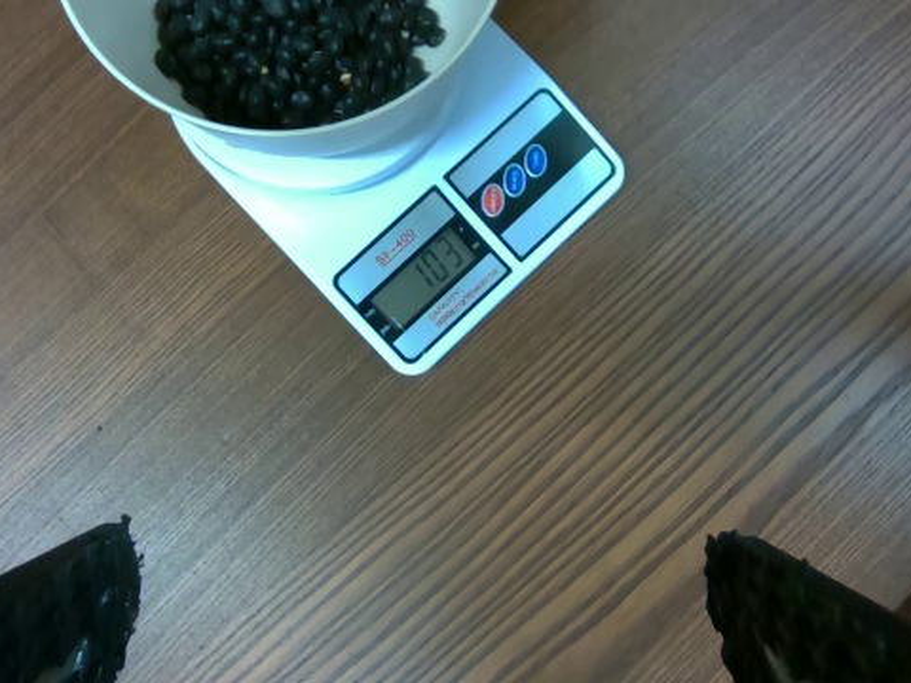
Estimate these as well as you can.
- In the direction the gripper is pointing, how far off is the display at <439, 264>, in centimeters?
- about 21.0 centimeters
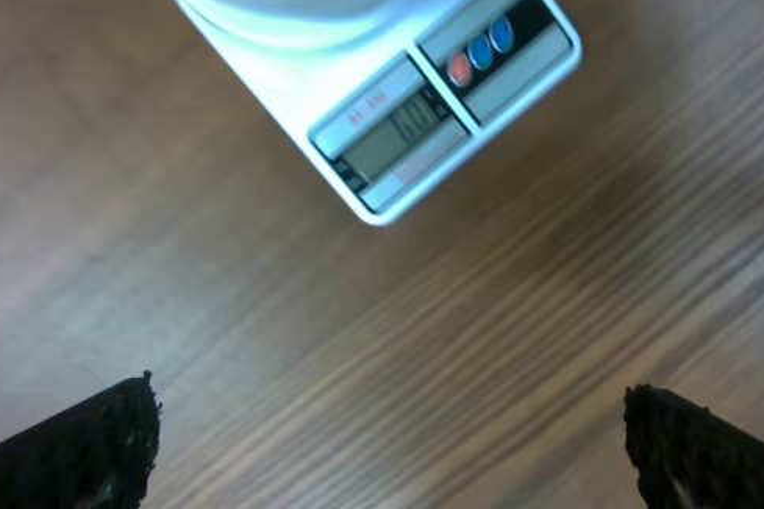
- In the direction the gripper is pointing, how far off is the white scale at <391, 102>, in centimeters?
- about 19.4 centimeters
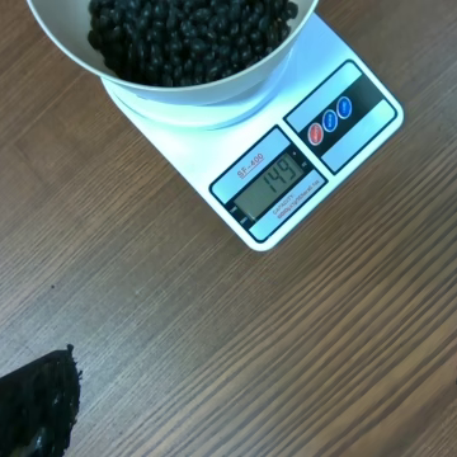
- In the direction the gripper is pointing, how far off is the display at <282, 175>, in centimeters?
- about 21.0 centimeters
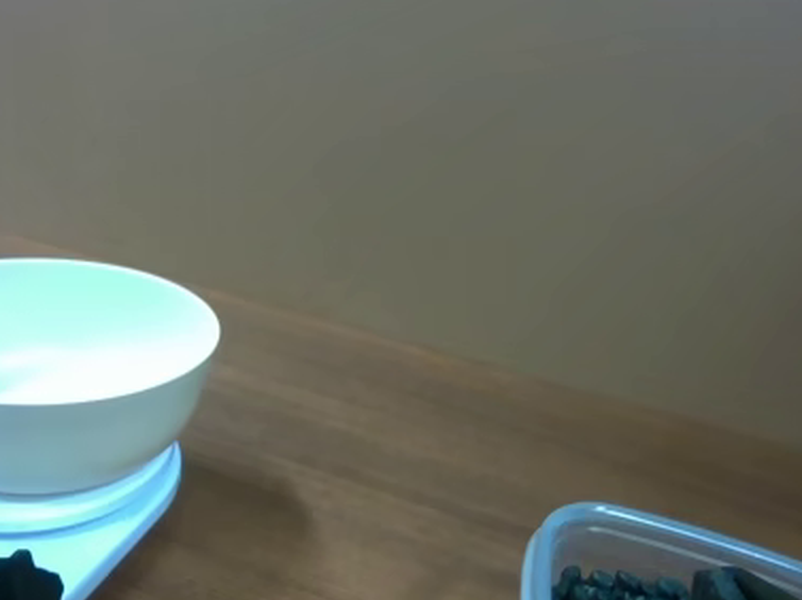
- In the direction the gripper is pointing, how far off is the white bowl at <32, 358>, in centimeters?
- about 29.1 centimeters
